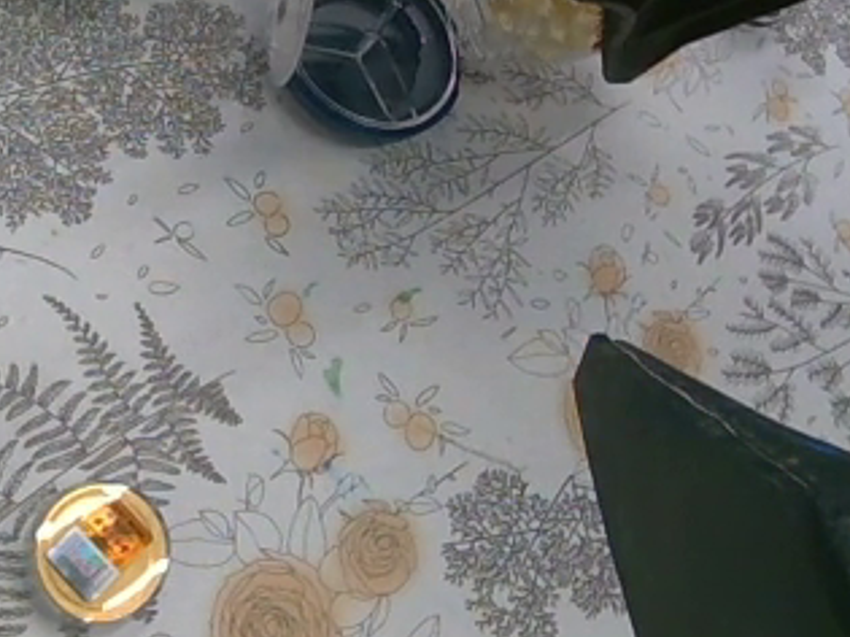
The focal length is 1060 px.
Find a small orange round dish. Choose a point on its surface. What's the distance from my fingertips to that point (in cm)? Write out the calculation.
Where the fingertips would meet: at (271, 362), depth ~ 14.9 cm
Small orange round dish: at (101, 541), depth ~ 29.1 cm
Ahead = object depth - fingertip depth = 29.1 - 14.9 = 14.2 cm
Right of the fingertips ~ -4.8 cm
Down from the fingertips ~ 6.6 cm
Total distance = sqrt(ahead**2 + right**2 + down**2) = sqrt(14.2**2 + (-4.8)**2 + 6.6**2) = 16.4 cm
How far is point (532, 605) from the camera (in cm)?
34.6
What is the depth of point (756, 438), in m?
0.103
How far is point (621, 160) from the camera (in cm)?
42.2
